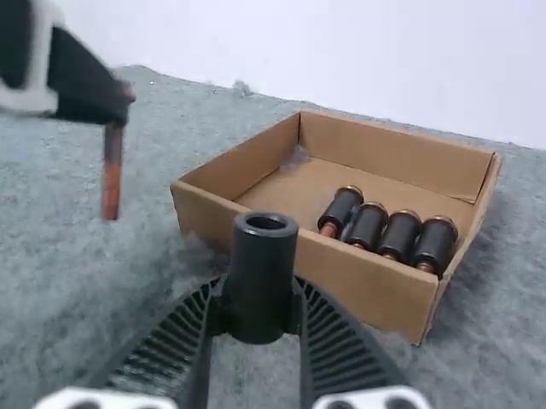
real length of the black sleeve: 36mm
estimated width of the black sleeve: 18mm
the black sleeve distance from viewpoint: 99mm
